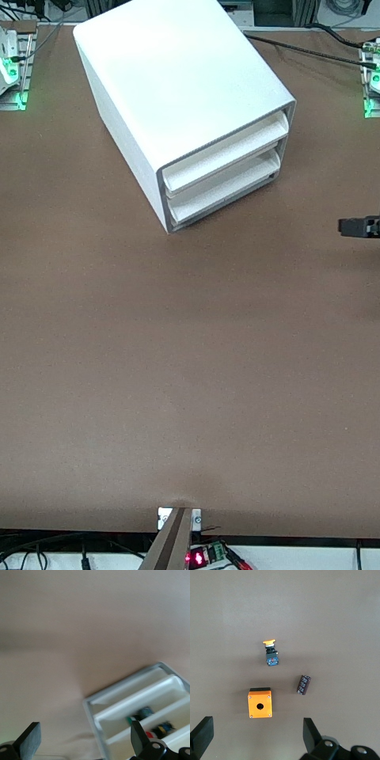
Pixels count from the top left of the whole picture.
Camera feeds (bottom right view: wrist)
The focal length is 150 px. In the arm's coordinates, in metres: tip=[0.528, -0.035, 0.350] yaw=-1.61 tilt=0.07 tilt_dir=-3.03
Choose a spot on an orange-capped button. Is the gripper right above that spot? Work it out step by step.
Orange-capped button: pixel (270, 650)
Going straight down, the gripper lands at: (264, 663)
Gap right in the image ≈ 0.022 m
Gap up in the image ≈ 0.045 m
Image right, in the arm's axes = (cos(yaw), sin(yaw)) = (cos(-1.61), sin(-1.61)) = (-0.039, -0.999)
Image up, in the arm's axes = (-sin(yaw), cos(yaw)) = (0.999, -0.039)
Move = gap right * image right + gap up * image up = 0.022 * (-0.039, -0.999) + 0.045 * (0.999, -0.039) = (0.044, -0.024) m
Goal = tip + move = (0.528, -0.035) + (0.044, -0.024) = (0.572, -0.059) m
Distance to move = sqrt(0.044^2 + (-0.024)^2) = 0.050 m
Lined up (within 0.02 m)? 0.050 >= 0.02, so no
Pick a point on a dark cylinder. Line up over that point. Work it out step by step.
Dark cylinder: pixel (303, 684)
Going straight down, the gripper lands at: (264, 663)
Gap right in the image ≈ 0.130 m
Gap up in the image ≈ -0.068 m
Image right, in the arm's axes = (cos(yaw), sin(yaw)) = (cos(-1.61), sin(-1.61)) = (-0.039, -0.999)
Image up, in the arm's axes = (-sin(yaw), cos(yaw)) = (0.999, -0.039)
Move = gap right * image right + gap up * image up = 0.130 * (-0.039, -0.999) + (-0.068) * (0.999, -0.039) = (-0.073, -0.127) m
Goal = tip + move = (0.528, -0.035) + (-0.073, -0.127) = (0.455, -0.162) m
Distance to move = sqrt((-0.073)^2 + (-0.127)^2) = 0.146 m
Lined up already (within 0.02 m)? 0.146 >= 0.02, so no
